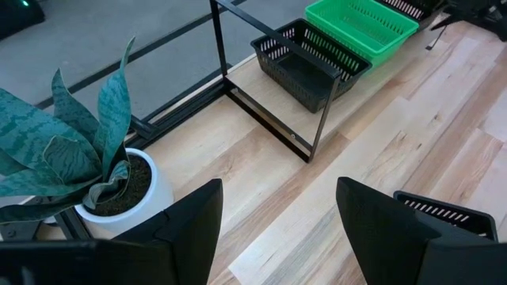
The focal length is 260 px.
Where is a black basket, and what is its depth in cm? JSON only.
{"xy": [474, 221], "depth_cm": 30.9}
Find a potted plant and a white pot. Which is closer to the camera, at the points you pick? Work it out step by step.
Potted plant: pixel (67, 161), depth ≈ 21.7 cm
White pot: pixel (157, 200), depth ≈ 31.7 cm
Comparison: 21.7 < 31.7
Closer to the camera: potted plant
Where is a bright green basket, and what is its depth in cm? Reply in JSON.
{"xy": [368, 27], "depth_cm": 48.9}
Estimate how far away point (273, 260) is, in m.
0.328
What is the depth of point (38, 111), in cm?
24.0
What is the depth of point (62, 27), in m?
2.000
